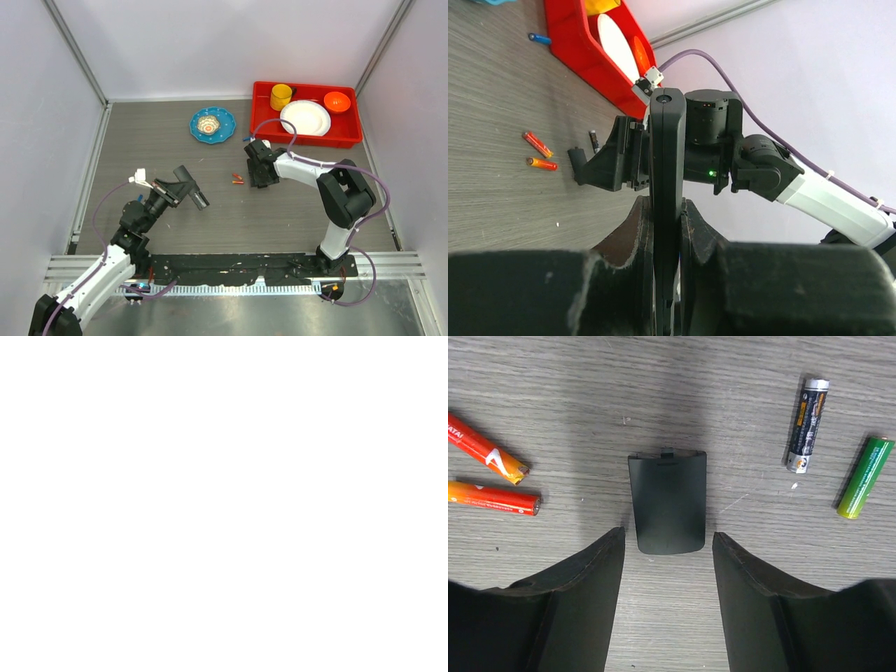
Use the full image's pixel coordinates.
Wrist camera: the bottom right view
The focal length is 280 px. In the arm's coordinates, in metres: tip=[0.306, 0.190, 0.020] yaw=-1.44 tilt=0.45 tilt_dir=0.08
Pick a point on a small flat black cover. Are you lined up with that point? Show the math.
Small flat black cover: at (668, 501)
Going straight down, the gripper lands at: (668, 536)
Offset right in the image ≈ 0.001 m
Offset up in the image ≈ 0.021 m
Image right, in the arm's axes = (cos(yaw), sin(yaw)) = (cos(-1.44), sin(-1.44)) = (0.130, -0.991)
Image up, in the arm's axes = (-sin(yaw), cos(yaw)) = (0.991, 0.130)
Move = offset right × image right + offset up × image up = 0.001 × (0.130, -0.991) + 0.021 × (0.991, 0.130) = (0.021, 0.002) m
New position = tip + move = (0.306, 0.190) + (0.021, 0.002) = (0.327, 0.192) m
Distance to move = √(0.021² + 0.002²) = 0.021 m
Lined up (within 0.02 m)? 0.021 ≥ 0.02, so no
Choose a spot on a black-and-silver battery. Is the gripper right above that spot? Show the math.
Black-and-silver battery: at (806, 424)
Going straight down, the gripper lands at: (668, 536)
Offset right in the image ≈ 0.063 m
Offset up in the image ≈ 0.060 m
Image right, in the arm's axes = (cos(yaw), sin(yaw)) = (cos(-1.44), sin(-1.44)) = (0.130, -0.991)
Image up, in the arm's axes = (-sin(yaw), cos(yaw)) = (0.991, 0.130)
Move = offset right × image right + offset up × image up = 0.063 × (0.130, -0.991) + 0.060 × (0.991, 0.130) = (0.068, -0.055) m
New position = tip + move = (0.306, 0.190) + (0.068, -0.055) = (0.374, 0.135) m
Distance to move = √(0.068² + (-0.055)²) = 0.087 m
Lined up (within 0.02 m)? 0.087 ≥ 0.02, so no
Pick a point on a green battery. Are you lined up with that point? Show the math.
Green battery: at (866, 477)
Going straight down, the gripper lands at: (668, 536)
Offset right in the image ≈ 0.099 m
Offset up in the image ≈ 0.034 m
Image right, in the arm's axes = (cos(yaw), sin(yaw)) = (cos(-1.44), sin(-1.44)) = (0.130, -0.991)
Image up, in the arm's axes = (-sin(yaw), cos(yaw)) = (0.991, 0.130)
Move = offset right × image right + offset up × image up = 0.099 × (0.130, -0.991) + 0.034 × (0.991, 0.130) = (0.047, -0.094) m
New position = tip + move = (0.306, 0.190) + (0.047, -0.094) = (0.353, 0.096) m
Distance to move = √(0.047² + (-0.094)²) = 0.105 m
Lined up (within 0.02 m)? 0.105 ≥ 0.02, so no
